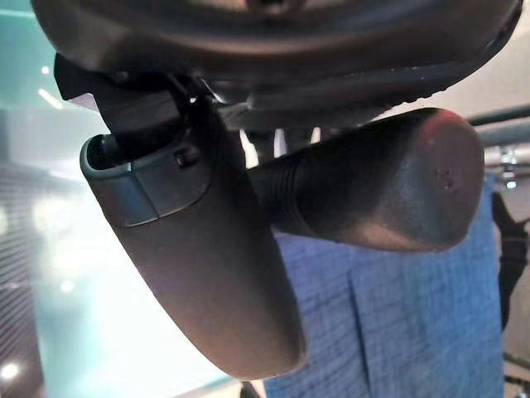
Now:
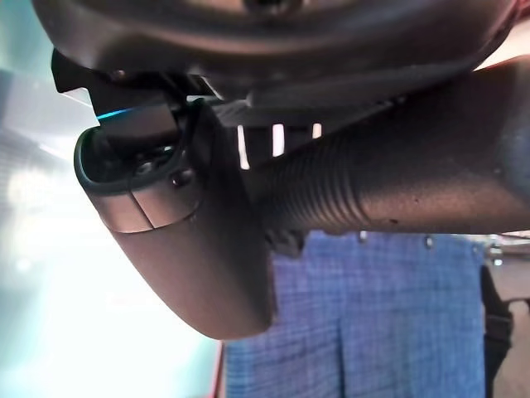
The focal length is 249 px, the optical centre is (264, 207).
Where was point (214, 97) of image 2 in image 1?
on the gripper
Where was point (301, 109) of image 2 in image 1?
on the gripper
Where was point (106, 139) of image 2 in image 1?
on the gripper
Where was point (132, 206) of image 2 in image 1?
moved
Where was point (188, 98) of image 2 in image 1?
on the gripper
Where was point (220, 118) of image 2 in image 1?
on the gripper
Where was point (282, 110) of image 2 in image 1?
on the gripper
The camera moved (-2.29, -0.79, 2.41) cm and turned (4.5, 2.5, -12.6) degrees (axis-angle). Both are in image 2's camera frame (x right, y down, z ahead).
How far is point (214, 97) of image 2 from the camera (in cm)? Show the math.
Match in image 1: it moves with the camera, so can't triangulate
Depth: about 6.9 cm
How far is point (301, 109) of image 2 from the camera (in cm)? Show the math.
Match in image 1: it moves with the camera, so can't triangulate
Depth: about 8.2 cm
